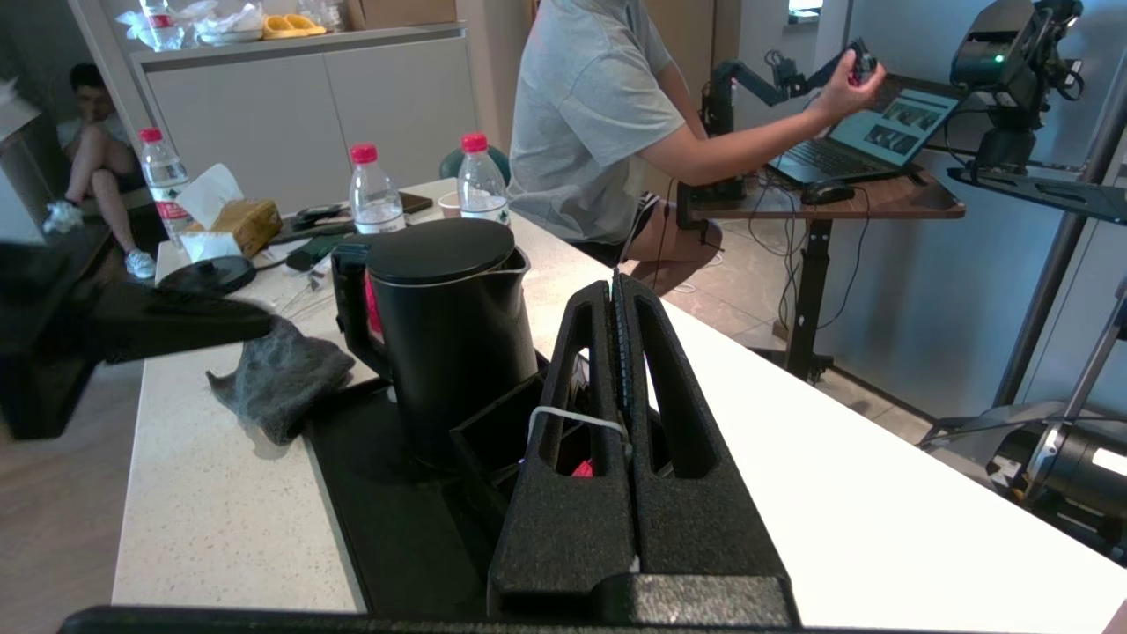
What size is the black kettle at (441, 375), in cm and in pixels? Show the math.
True size: about 20.8 cm
Opposite edges: (427, 223), (450, 465)
Apparent size = sqrt((450 - 427)^2 + (465 - 223)^2) = 243 px
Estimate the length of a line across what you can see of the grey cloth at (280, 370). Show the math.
True size: about 11.1 cm
Opposite edges: (240, 417), (309, 338)
Apparent size = sqrt((309 - 240)^2 + (417 - 338)^2) = 105 px
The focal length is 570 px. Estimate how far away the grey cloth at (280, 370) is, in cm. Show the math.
Distance from the camera = focal length * true size / apparent size = 570 * 11.1 / 105 = 60.3 cm
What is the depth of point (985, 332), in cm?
140.9
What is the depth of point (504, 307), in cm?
44.3
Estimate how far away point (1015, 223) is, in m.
1.285
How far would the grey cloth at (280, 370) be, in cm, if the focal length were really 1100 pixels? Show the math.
Distance from the camera = focal length * true size / apparent size = 1100 * 11.1 / 105 = 116.3 cm
